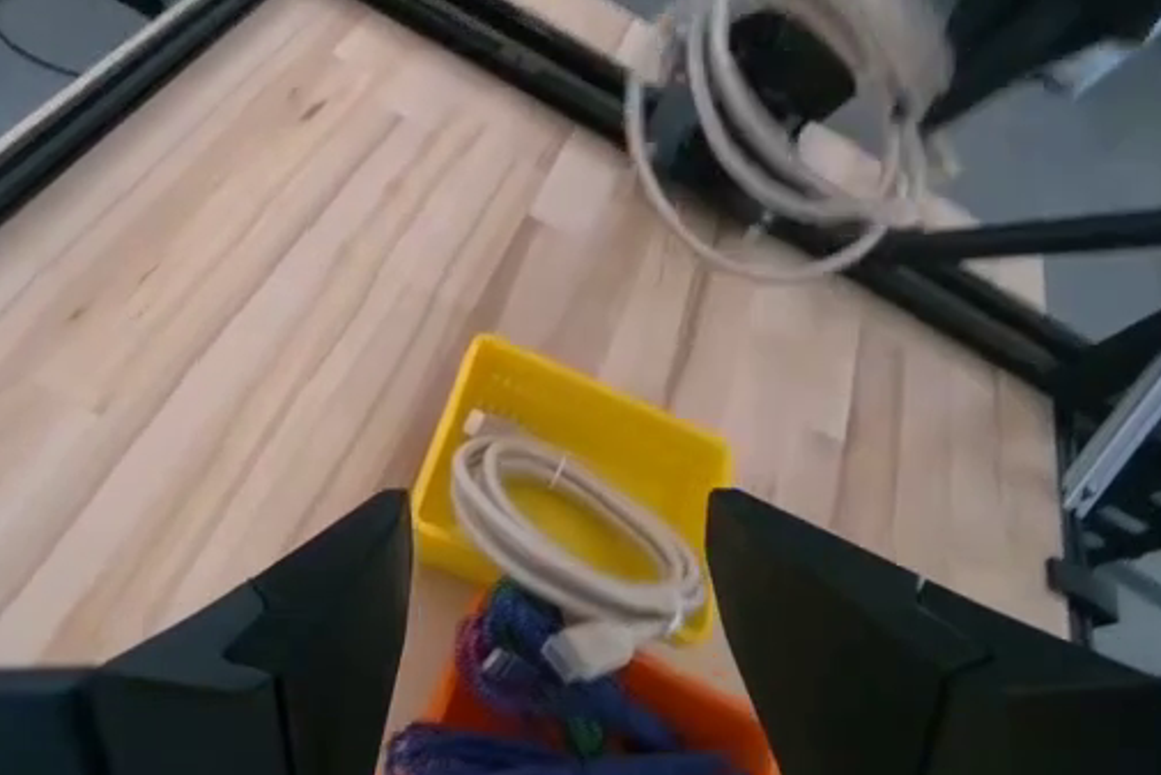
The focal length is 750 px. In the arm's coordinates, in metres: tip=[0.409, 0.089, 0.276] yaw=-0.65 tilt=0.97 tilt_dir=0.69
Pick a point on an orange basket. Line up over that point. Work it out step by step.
Orange basket: at (713, 720)
Spot straight below the gripper: (327, 772)
Error right in the image ≈ 0.165 m
Error up in the image ≈ 0.020 m
Image right, in the arm's axes = (cos(yaw), sin(yaw)) = (cos(-0.65), sin(-0.65)) = (0.796, -0.605)
Image up, in the arm's axes = (-sin(yaw), cos(yaw)) = (0.605, 0.796)
Move = error right × image right + error up × image up = 0.165 × (0.796, -0.605) + 0.020 × (0.605, 0.796) = (0.143, -0.084) m
Target = tip + move = (0.409, 0.089) + (0.143, -0.084) = (0.552, 0.005) m
Distance to move = √(0.143² + (-0.084)²) = 0.166 m
Already lined up (within 0.02 m)? 0.166 ≥ 0.02, so no
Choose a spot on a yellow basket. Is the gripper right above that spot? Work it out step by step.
Yellow basket: at (667, 461)
Spot straight below the gripper: (327, 772)
Error right in the image ≈ 0.159 m
Error up in the image ≈ 0.152 m
Image right, in the arm's axes = (cos(yaw), sin(yaw)) = (cos(-0.65), sin(-0.65)) = (0.796, -0.605)
Image up, in the arm's axes = (-sin(yaw), cos(yaw)) = (0.605, 0.796)
Move = error right × image right + error up × image up = 0.159 × (0.796, -0.605) + 0.152 × (0.605, 0.796) = (0.219, 0.025) m
Target = tip + move = (0.409, 0.089) + (0.219, 0.025) = (0.628, 0.114) m
Distance to move = √(0.219² + 0.025²) = 0.220 m
Lined up (within 0.02 m)? 0.220 ≥ 0.02, so no
